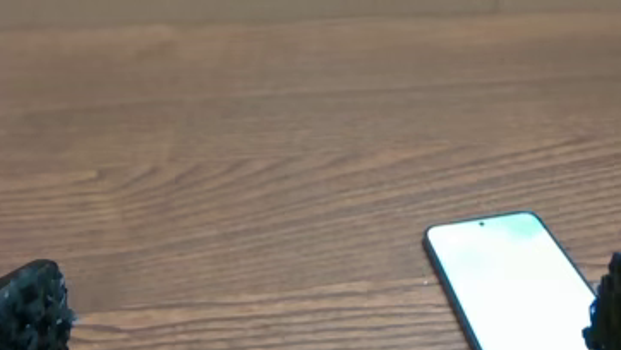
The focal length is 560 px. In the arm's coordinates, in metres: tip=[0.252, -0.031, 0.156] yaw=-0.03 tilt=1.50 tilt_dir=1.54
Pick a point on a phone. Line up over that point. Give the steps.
Phone: pixel (520, 294)
Where the gripper would land: below the image
Offset right in the image ≈ 0.102 m
Offset up in the image ≈ 0.137 m
Image right, in the arm's axes = (cos(yaw), sin(yaw)) = (cos(-0.03), sin(-0.03)) = (1.000, -0.030)
Image up, in the arm's axes = (-sin(yaw), cos(yaw)) = (0.030, 1.000)
Move = offset right × image right + offset up × image up = 0.102 × (1.000, -0.030) + 0.137 × (0.030, 1.000) = (0.106, 0.134) m
New position = tip + move = (0.252, -0.031) + (0.106, 0.134) = (0.358, 0.103) m
Distance to move = √(0.106² + 0.134²) = 0.171 m
Lined up to begin with (within 0.02 m)? 0.171 ≥ 0.02, so no
